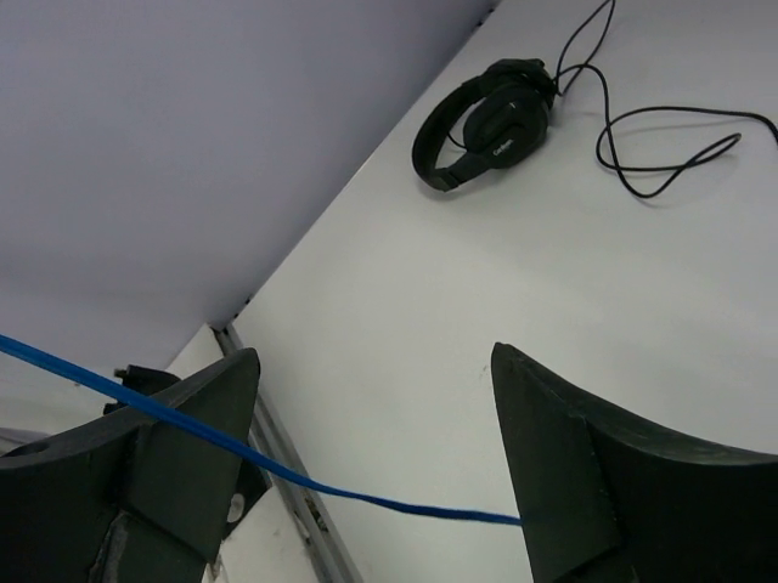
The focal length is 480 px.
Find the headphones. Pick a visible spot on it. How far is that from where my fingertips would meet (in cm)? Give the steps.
Where the fingertips would meet: pixel (374, 357), depth ≈ 14.9 cm
Headphones: pixel (503, 130), depth ≈ 47.8 cm
Ahead = object depth - fingertip depth = 47.8 - 14.9 = 32.9 cm
Right of the fingertips ≈ 11.8 cm
Down from the fingertips ≈ -18.3 cm
Distance = √(ahead² + right² + down²) = √(32.9² + 11.8² + (-18.3)²) = 39.5 cm
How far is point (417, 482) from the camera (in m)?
0.385
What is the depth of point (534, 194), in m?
0.476
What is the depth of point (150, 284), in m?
0.718
